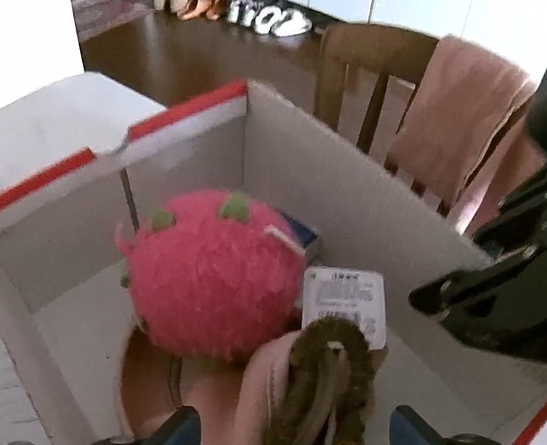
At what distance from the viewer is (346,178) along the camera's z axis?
0.920 ft

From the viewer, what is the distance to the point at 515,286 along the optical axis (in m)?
0.156

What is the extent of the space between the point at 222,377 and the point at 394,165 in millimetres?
543

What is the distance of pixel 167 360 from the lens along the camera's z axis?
262 mm

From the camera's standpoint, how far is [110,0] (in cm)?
254.5

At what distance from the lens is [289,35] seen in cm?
221.6

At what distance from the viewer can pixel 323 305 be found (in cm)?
24.1

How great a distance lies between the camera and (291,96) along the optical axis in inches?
72.02

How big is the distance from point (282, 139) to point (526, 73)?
15.38 inches

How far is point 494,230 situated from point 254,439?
156 millimetres

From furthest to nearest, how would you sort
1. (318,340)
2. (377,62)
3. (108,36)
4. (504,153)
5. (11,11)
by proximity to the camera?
1. (108,36)
2. (11,11)
3. (377,62)
4. (504,153)
5. (318,340)

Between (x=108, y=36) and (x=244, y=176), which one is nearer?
(x=244, y=176)

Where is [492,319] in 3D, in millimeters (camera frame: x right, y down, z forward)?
(79, 33, 154)

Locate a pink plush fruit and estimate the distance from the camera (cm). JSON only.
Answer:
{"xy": [213, 275], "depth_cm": 21.2}

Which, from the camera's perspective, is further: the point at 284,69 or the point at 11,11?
the point at 284,69

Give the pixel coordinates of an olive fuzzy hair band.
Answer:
[326, 394]

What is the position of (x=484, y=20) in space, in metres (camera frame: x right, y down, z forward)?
(0.751, -0.775, 1.490)

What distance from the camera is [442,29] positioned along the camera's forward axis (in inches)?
64.53

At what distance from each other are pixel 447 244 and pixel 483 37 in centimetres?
163.1
